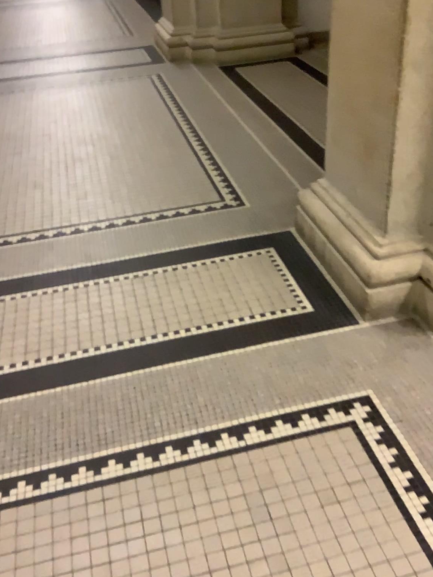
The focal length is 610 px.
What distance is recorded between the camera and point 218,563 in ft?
4.71

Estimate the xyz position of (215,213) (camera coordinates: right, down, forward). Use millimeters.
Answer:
(-6, -358, 2904)

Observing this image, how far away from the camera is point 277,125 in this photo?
3856 millimetres

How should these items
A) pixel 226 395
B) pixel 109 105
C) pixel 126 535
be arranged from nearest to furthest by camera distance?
pixel 126 535 → pixel 226 395 → pixel 109 105

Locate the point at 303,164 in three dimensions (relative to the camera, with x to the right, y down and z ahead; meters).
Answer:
(0.48, -0.68, 3.32)

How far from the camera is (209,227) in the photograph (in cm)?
279

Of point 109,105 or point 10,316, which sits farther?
point 109,105

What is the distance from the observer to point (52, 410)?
74.1 inches

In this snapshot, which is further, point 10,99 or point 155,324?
point 10,99

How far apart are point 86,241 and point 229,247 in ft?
2.15

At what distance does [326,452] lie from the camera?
1676 millimetres

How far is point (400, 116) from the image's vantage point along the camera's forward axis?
72.1 inches

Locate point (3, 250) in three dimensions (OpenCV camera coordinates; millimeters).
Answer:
(-947, -170, 2733)

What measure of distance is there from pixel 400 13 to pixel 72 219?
1792mm

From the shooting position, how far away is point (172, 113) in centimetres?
416

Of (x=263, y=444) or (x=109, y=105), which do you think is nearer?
(x=263, y=444)

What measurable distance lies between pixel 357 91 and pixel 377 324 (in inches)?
31.7

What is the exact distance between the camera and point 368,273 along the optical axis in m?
2.09

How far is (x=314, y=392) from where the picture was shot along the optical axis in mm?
1872

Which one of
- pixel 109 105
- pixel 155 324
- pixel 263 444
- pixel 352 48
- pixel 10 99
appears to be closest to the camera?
pixel 263 444

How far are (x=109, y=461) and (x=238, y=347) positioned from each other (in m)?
0.58

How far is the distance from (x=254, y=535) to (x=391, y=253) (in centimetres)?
104

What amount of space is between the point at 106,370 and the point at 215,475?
0.57 m
